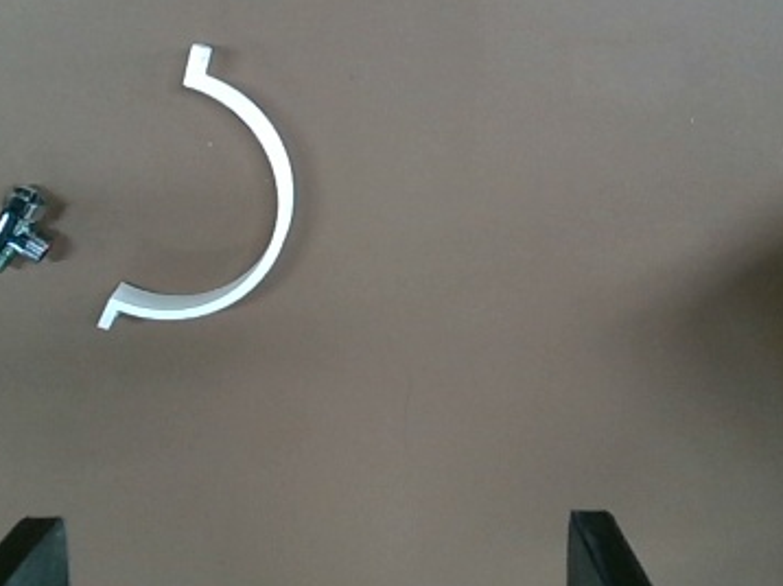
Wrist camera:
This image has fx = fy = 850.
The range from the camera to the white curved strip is fifty-six centimetres.
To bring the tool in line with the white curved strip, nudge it left.
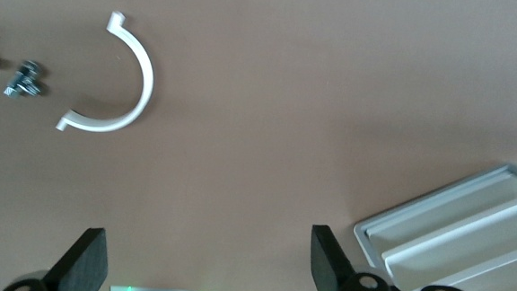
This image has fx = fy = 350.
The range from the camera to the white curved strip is fifty-one centimetres.
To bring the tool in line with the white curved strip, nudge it left.
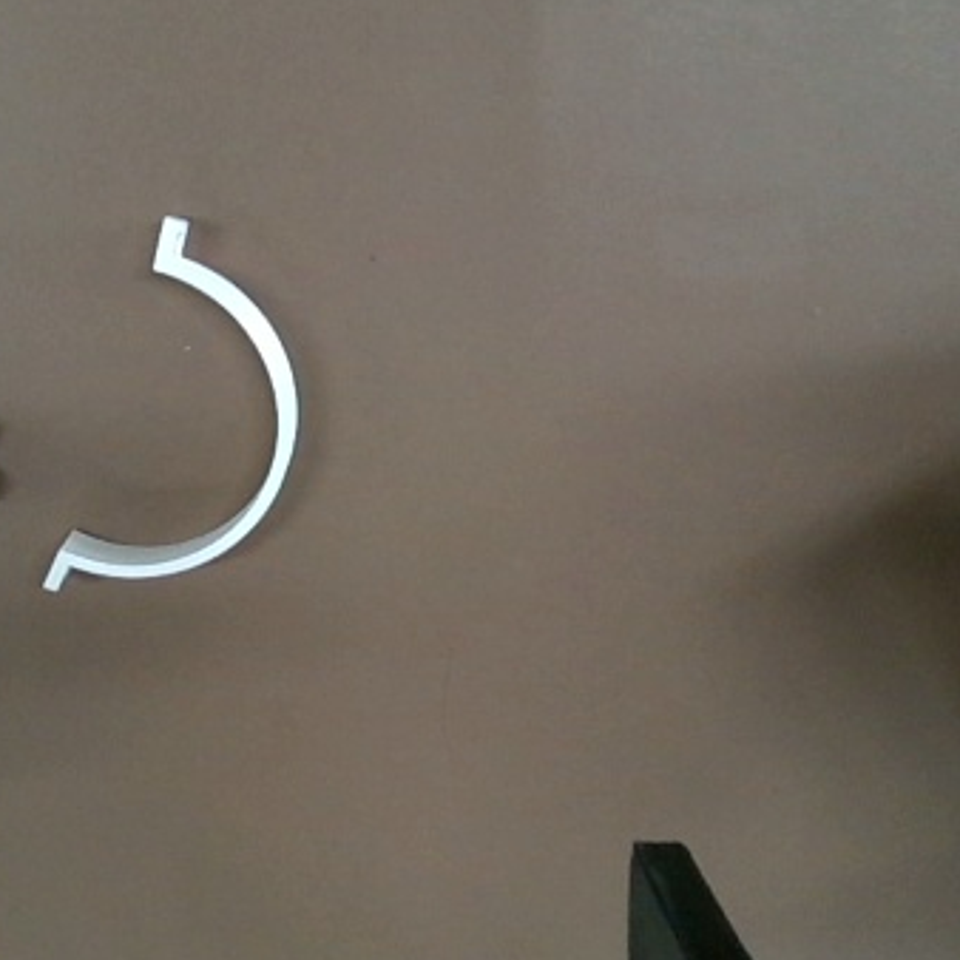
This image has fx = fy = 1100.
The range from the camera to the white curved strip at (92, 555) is fifty-five centimetres.
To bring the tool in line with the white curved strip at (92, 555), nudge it left.
